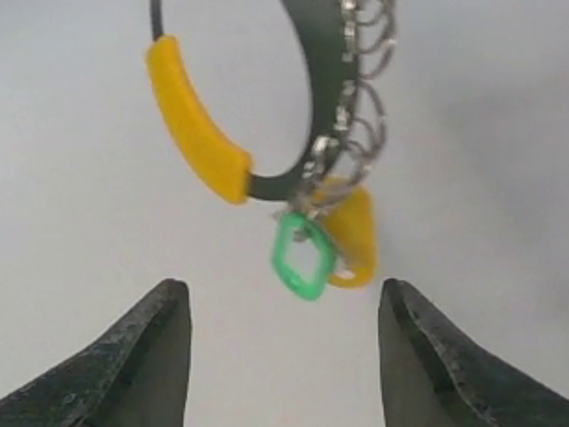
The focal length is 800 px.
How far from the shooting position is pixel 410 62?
486 millimetres

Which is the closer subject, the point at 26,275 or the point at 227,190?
the point at 227,190

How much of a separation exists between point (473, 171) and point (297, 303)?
129 millimetres

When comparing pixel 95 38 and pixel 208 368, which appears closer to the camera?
pixel 208 368

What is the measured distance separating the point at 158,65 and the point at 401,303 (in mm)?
173

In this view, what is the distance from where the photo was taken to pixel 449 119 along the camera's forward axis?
18.18 inches

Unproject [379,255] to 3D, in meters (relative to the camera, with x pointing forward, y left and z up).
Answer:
(0.408, -0.049, -0.021)

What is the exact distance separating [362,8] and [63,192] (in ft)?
0.846

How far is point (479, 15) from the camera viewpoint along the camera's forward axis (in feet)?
1.677

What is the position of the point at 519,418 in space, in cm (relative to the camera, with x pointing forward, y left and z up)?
(8.4, -2.5, -2.2)

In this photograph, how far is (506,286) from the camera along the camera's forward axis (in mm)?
400

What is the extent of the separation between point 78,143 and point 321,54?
259 millimetres

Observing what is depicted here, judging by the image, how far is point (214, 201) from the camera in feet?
1.391

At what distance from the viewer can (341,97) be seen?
0.209m

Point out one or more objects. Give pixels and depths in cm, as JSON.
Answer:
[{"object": "yellow plastic sleeve", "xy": [195, 125], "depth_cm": 26.0}]

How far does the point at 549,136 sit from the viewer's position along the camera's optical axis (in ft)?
1.498

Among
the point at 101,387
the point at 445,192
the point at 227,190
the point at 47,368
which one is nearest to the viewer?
the point at 101,387

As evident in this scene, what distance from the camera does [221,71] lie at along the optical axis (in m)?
0.476
